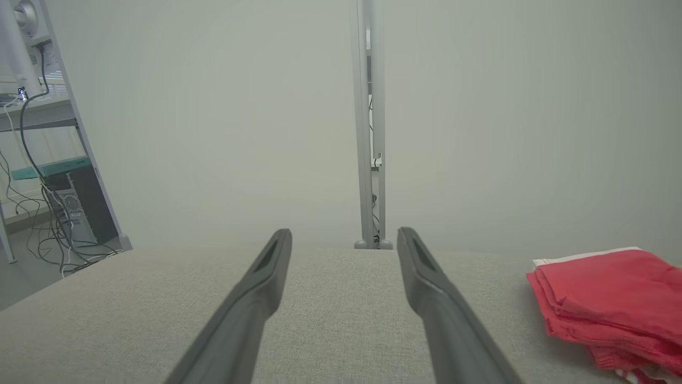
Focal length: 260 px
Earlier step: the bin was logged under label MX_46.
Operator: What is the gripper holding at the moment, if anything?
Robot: Nothing
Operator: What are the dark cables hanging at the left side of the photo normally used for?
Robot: They carry electrical power or data between devices.
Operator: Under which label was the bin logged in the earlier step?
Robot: MX_46
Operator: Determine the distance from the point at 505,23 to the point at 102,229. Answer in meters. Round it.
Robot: approximately 1.96 metres
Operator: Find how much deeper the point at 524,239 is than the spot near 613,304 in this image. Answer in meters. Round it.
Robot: approximately 0.47 metres
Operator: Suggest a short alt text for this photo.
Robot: Open gripper near folded red cloth
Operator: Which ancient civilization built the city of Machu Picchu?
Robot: The Inca civilization built Machu Picchu.
